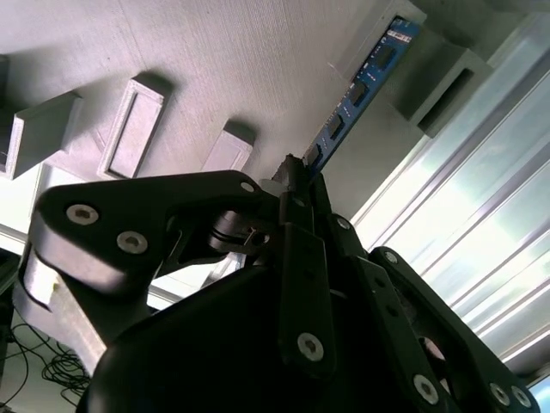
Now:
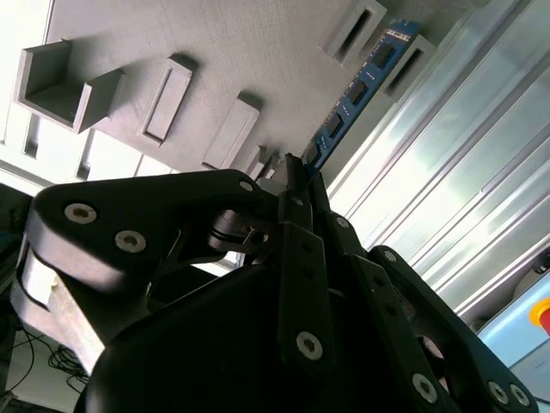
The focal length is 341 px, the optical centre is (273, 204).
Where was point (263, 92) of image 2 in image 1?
[257, 120]
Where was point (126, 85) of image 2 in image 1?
[83, 111]
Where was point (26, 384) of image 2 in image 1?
[21, 396]
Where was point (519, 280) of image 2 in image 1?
out of view
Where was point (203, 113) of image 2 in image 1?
[181, 145]
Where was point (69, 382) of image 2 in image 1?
[63, 394]
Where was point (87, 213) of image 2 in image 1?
on the gripper
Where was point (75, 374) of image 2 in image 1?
[69, 387]
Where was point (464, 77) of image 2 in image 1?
[516, 101]
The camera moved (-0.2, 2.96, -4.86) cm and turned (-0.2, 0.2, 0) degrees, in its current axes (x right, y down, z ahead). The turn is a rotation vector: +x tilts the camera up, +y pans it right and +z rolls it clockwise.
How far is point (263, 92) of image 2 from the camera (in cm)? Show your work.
Match in image 1: (257, 120)
Lens distortion: small
With the camera's turn undone = (257, 120) rotated by (0.2, -0.2, 0) degrees = (256, 119)
Parallax in y = 119 - 92 = 27 px
Pixels from centre = 119 - 204 = -85 px
Depth = (focal length * move down - pixels from centre * move ahead) / parallax = (341 * 2.96 - (-85) * (-4.86)) / 27 = (1009.36 - 413.1) / 27 = 596.26 / 27 = 22.1 cm
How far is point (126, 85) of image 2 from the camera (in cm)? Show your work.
Match in image 1: (83, 111)
Lens distortion: small
With the camera's turn undone = (83, 111) rotated by (0.2, -0.2, 0) degrees = (81, 110)
Parallax in x = 81 - 126 = -45 px
Pixels from centre = 81 - 273 = -192 px
Depth = (focal length * move right - pixels from centre * move ahead) / parallax = (341 * (-0.2) - (-192) * (-4.86)) / (-45) = (-68.2 - 933.12) / (-45) = -1001.32 / (-45) = 22.3 cm
